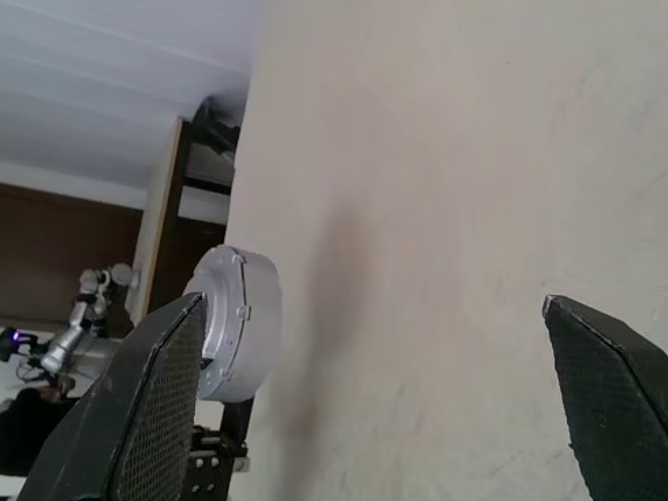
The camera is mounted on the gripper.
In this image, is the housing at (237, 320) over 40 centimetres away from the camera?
no

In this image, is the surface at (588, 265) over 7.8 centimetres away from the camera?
yes

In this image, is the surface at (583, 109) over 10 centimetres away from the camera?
yes

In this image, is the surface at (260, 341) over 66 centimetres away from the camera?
no

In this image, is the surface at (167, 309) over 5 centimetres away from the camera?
yes

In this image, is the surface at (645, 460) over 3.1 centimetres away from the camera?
yes

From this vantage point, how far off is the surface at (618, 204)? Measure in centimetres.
~17 centimetres

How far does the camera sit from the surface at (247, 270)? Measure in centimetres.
~31 centimetres

